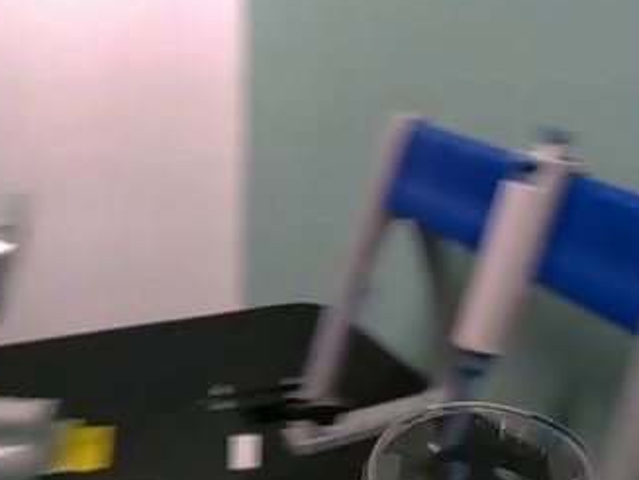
Prompt: Quick one: the spot at (334, 85) or the spot at (281, 157), which is farther out from the camera?
Response: The spot at (281, 157) is further.

Prompt: Give an estimate of the distance between the spot at (334, 85) and the spot at (106, 292). (Unit: m)
Response: 0.486 metres

Prompt: Range to the spot at (330, 247) (m)?
Response: It's 0.936 metres away.

Prompt: Judging from the image, how far is the spot at (259, 100) from the spot at (514, 198) (m)?
Response: About 0.704 metres, straight-line.

